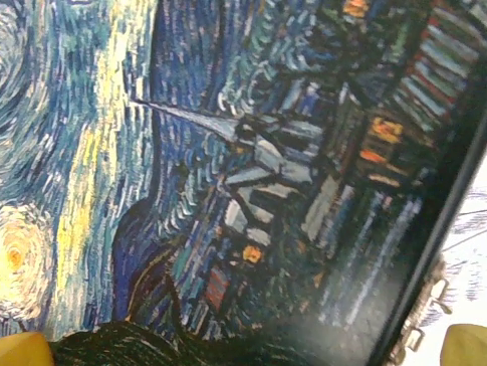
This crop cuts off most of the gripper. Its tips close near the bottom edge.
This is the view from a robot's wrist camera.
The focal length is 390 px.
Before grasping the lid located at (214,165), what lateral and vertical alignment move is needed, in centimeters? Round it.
1cm to the left, then 5cm up

